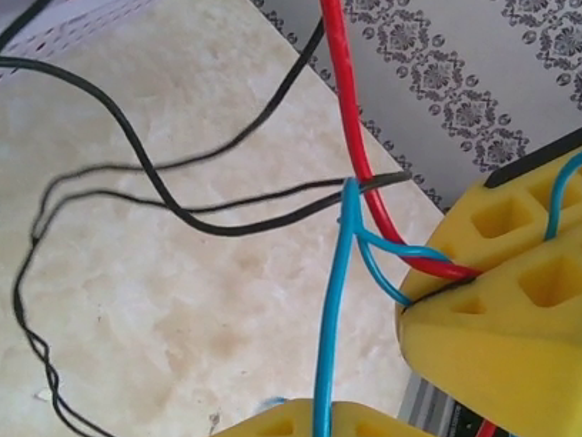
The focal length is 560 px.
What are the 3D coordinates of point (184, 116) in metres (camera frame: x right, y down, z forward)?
(-0.086, -0.082, 0.461)

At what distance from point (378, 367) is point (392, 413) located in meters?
0.037

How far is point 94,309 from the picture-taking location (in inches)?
13.23

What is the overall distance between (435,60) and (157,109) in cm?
34.1

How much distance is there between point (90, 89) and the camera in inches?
15.83

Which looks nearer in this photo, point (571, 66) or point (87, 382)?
point (87, 382)

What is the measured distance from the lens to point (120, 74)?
0.438 meters

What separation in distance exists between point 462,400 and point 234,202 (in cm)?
35.2

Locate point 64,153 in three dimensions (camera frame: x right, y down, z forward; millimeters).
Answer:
(-148, -42, 375)

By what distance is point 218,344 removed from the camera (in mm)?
376

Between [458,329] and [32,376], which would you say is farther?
[32,376]

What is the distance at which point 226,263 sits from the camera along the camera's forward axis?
41.4cm

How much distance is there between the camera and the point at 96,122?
0.402 meters

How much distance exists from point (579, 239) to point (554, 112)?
1.879ft

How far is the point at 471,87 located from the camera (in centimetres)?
63.2

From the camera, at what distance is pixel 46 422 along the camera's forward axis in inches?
11.45

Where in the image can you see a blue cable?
[331, 350]

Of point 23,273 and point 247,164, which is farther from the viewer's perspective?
point 247,164
